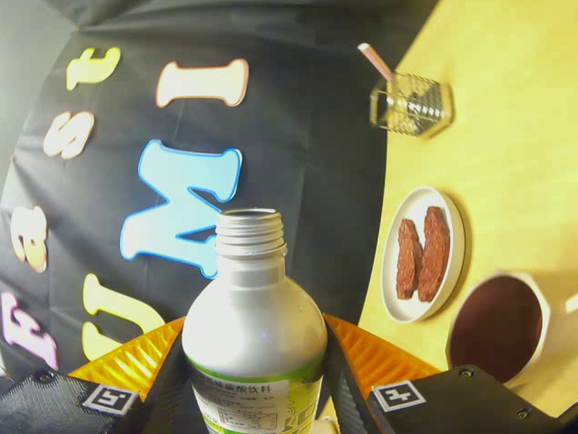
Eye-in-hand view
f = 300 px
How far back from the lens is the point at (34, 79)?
Close to 84.2 cm.
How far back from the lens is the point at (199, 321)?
Close to 10.9 cm.
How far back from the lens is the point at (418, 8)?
Close to 55.6 cm.
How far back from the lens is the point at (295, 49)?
Close to 75.6 cm.
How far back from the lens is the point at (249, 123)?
Close to 72.2 cm.
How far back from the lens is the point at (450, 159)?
Close to 36.3 cm.
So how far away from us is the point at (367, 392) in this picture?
Roughly 7.9 cm.
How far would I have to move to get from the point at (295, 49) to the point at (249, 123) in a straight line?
About 32.5 cm apart.
